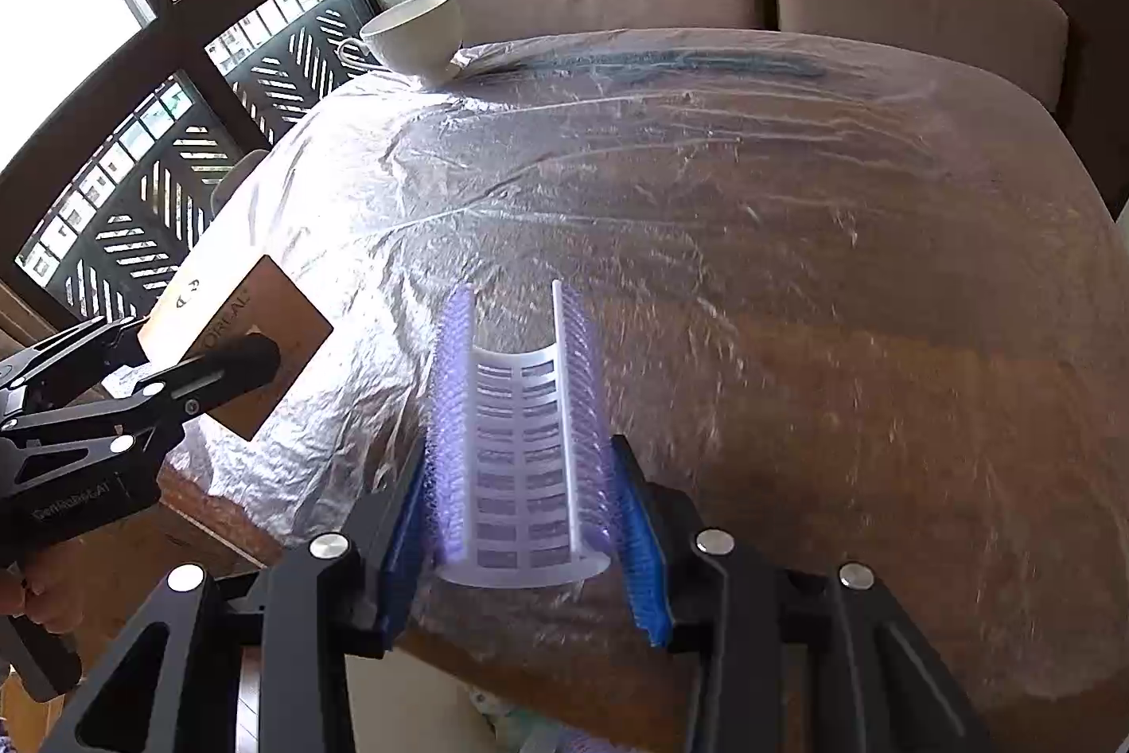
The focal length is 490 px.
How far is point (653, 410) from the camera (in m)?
0.163
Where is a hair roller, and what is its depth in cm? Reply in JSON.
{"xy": [518, 437], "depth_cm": 9.9}
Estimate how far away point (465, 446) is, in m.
0.098
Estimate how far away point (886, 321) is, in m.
0.150
